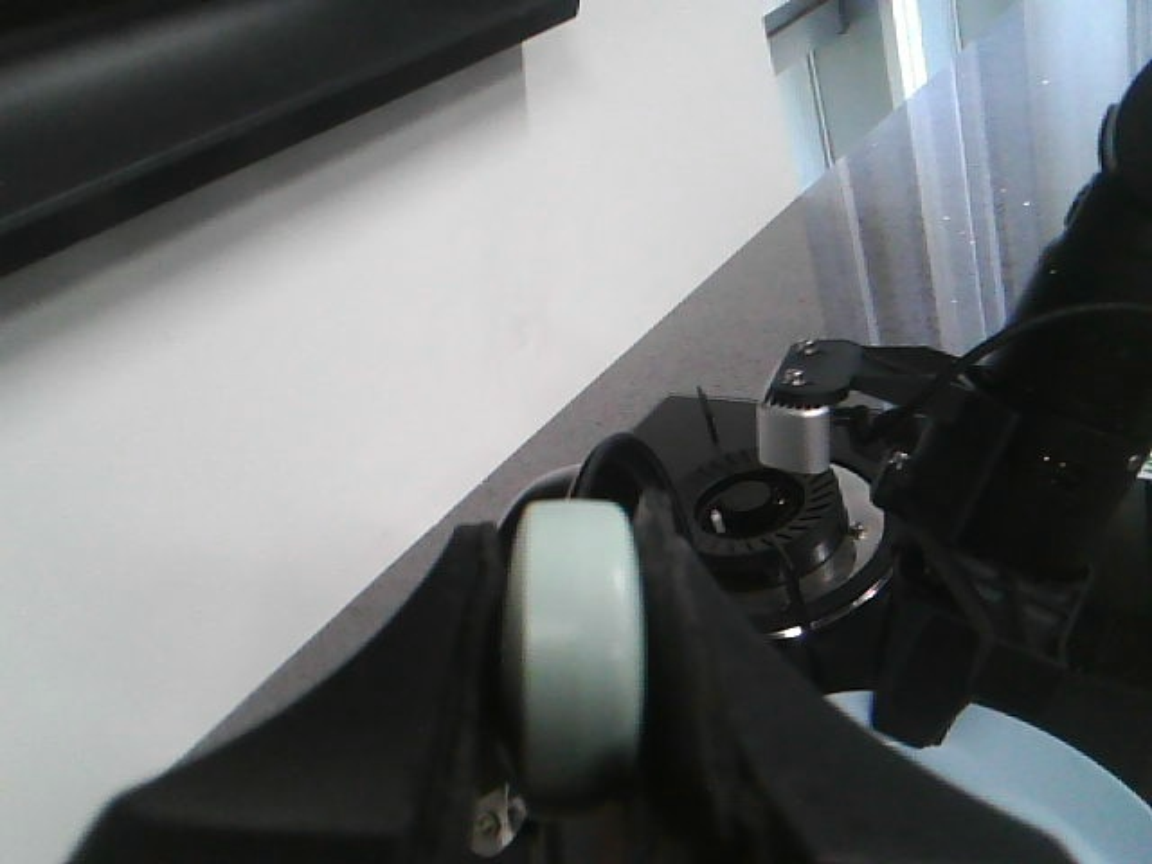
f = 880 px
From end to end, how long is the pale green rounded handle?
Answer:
3.4 cm end to end.
